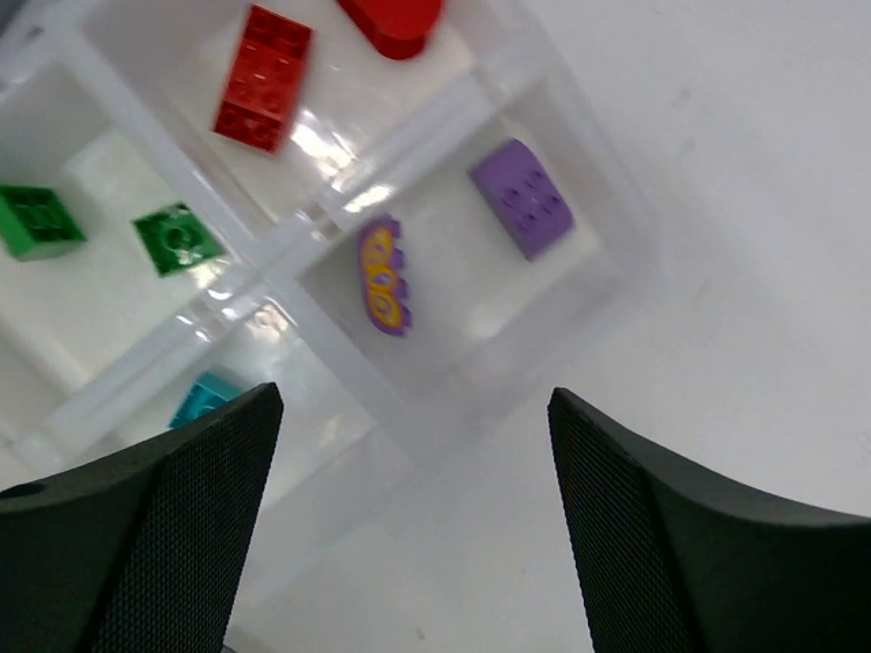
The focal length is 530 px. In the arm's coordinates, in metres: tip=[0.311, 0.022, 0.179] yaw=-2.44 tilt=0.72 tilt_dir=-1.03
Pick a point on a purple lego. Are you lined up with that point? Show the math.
Purple lego: pixel (509, 177)
Spot straight below the gripper: (391, 320)
Offset right in the picture ≈ 0.065 m
Offset up in the picture ≈ 0.075 m
Picture right, in the arm's axes = (cos(yaw), sin(yaw)) = (cos(-2.44), sin(-2.44)) = (-0.764, -0.645)
Picture up, in the arm's axes = (-sin(yaw), cos(yaw)) = (0.645, -0.764)
Move = offset right · picture right + offset up · picture up = 0.065 · (-0.764, -0.645) + 0.075 · (0.645, -0.764) = (-0.001, -0.099) m
Target = tip + move = (0.311, 0.022) + (-0.001, -0.099) = (0.310, -0.077) m
Length of the move = √((-0.001)² + (-0.099)²) = 0.099 m
Lined up (within 0.02 m)? 0.099 ≥ 0.02, so no
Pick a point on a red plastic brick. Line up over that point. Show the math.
Red plastic brick: pixel (267, 74)
Spot straight below the gripper: (391, 320)
Offset right in the picture ≈ -0.059 m
Offset up in the picture ≈ 0.121 m
Picture right, in the arm's axes = (cos(yaw), sin(yaw)) = (cos(-2.44), sin(-2.44)) = (-0.764, -0.645)
Picture up, in the arm's axes = (-sin(yaw), cos(yaw)) = (0.645, -0.764)
Move = offset right · picture right + offset up · picture up = -0.059 · (-0.764, -0.645) + 0.121 · (0.645, -0.764) = (0.123, -0.054) m
Target = tip + move = (0.311, 0.022) + (0.123, -0.054) = (0.434, -0.032) m
Length of the move = √(0.123² + (-0.054)²) = 0.134 m
Already lined up (within 0.02 m)? 0.134 ≥ 0.02, so no
